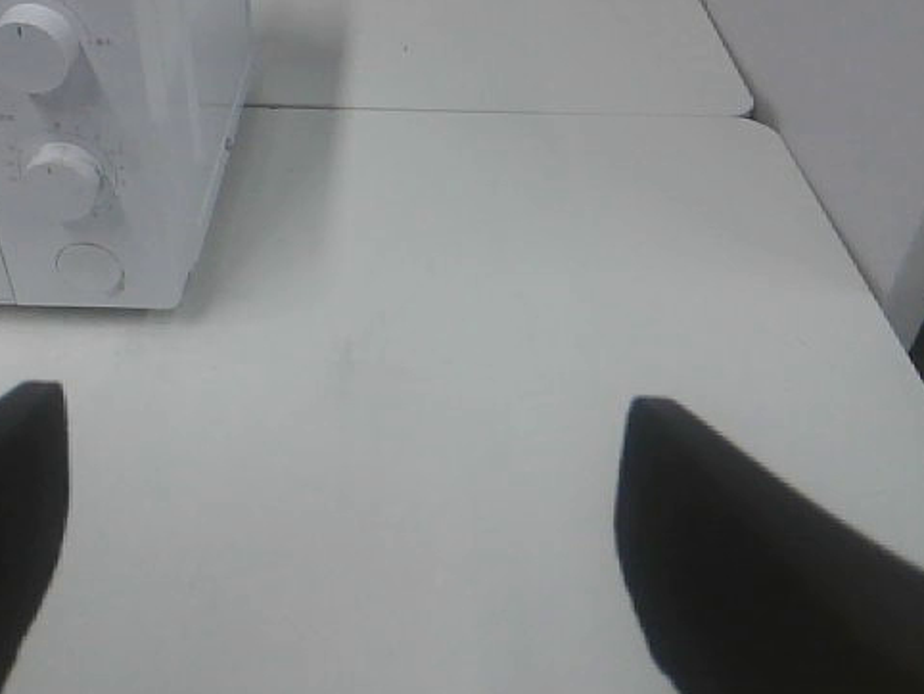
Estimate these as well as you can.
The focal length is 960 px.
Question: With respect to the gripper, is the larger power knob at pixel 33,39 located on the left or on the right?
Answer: Confirmed: left.

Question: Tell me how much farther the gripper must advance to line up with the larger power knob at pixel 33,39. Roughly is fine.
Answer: Approx. 32 cm.

